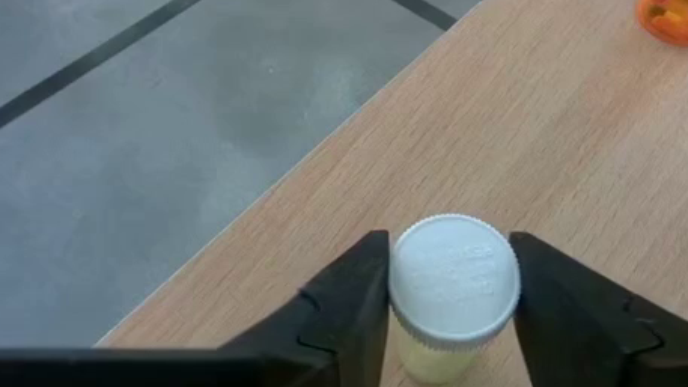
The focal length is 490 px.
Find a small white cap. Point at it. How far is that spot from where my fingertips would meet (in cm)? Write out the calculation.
Where the fingertips would meet: at (458, 256), depth ≈ 11.0 cm
Small white cap: at (455, 273), depth ≈ 9.2 cm
Ahead = object depth - fingertip depth = 9.2 - 11.0 = -1.8 cm
Right of the fingertips ≈ -0.2 cm
Down from the fingertips ≈ 0.0 cm
Total distance = sqrt(ahead^2 + right^2 + down^2) = sqrt((-1.8)^2 + (-0.2)^2 + 0.0^2) = 1.8 cm
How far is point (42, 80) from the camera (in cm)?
142.3
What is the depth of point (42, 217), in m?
1.18
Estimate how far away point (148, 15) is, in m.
1.57
